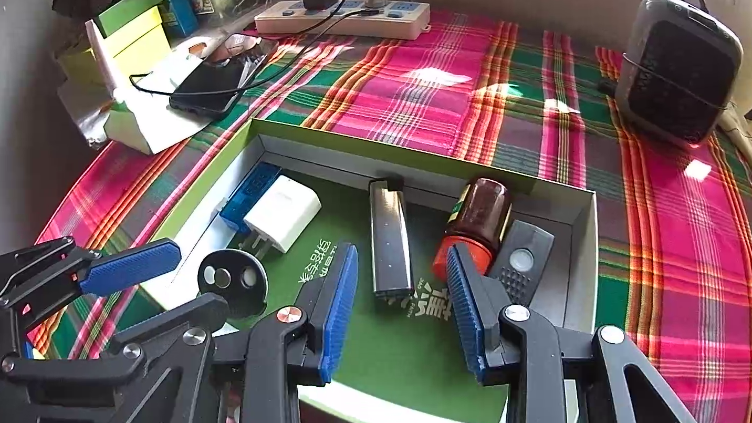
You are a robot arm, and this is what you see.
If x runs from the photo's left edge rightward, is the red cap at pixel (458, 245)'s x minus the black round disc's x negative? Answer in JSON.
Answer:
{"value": "no"}
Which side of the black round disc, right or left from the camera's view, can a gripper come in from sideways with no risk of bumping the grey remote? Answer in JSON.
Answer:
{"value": "left"}
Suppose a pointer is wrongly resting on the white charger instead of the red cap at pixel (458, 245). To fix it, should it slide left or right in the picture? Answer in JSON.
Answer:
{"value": "right"}
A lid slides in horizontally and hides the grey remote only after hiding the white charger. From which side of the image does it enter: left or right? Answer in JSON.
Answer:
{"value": "left"}
